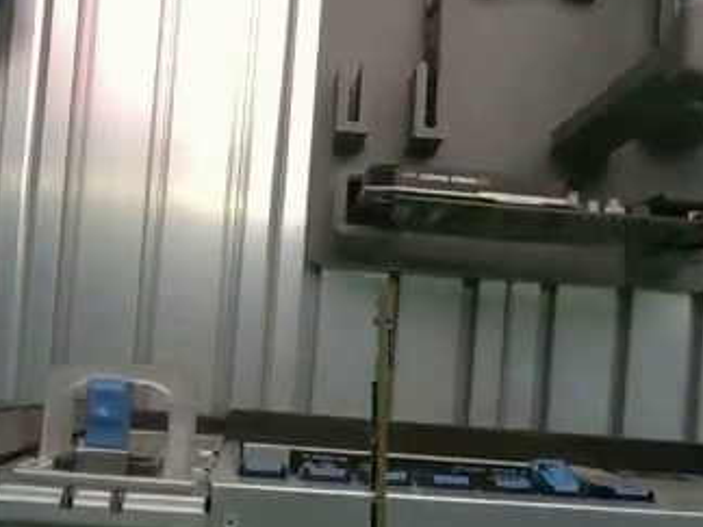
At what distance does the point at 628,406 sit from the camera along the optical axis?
43.2 cm

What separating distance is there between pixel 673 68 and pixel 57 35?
0.931 ft

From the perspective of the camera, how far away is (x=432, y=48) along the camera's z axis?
0.42 meters

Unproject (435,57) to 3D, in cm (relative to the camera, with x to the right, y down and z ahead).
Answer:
(3.9, -9.7, 42.3)

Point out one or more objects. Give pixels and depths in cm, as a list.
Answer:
- tray (504, 103): 43.8 cm

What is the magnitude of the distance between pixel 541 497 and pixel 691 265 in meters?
0.21

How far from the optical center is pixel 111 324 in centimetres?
41.0

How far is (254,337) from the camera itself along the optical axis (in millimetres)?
417

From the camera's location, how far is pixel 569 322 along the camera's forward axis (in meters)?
0.43

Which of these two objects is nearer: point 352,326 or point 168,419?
point 168,419

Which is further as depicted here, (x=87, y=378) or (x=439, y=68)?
(x=439, y=68)

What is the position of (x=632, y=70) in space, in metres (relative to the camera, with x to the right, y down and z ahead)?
(0.109, -0.074, 0.347)

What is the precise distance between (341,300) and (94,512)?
20.5cm

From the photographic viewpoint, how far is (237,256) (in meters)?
0.42

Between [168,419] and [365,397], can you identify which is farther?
[365,397]

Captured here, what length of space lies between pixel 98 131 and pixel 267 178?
0.279 feet

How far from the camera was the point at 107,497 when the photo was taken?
0.24 metres

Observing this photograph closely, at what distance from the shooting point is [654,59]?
0.33 m
